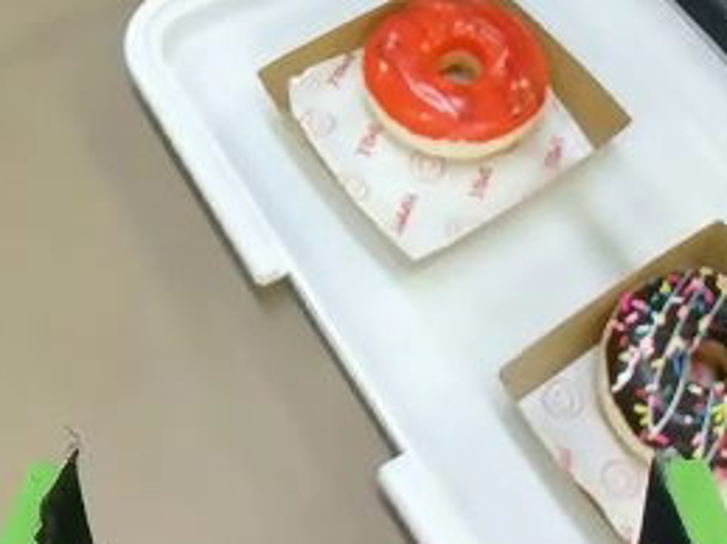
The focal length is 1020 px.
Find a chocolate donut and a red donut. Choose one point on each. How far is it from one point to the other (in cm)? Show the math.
Chocolate donut: pixel (700, 354), depth ≈ 42.5 cm
Red donut: pixel (450, 65), depth ≈ 51.5 cm
Offset across the image ≈ 17.1 cm
Depth offset = 51.5 - 42.5 = 9.0 cm
Total distance = sqrt(offset across the image^2 + depth offset^2) = sqrt(17.1^2 + 9.0^2) = 19.3 cm
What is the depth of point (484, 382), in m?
0.447
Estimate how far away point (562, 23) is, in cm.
56.0
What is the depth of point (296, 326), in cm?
46.3
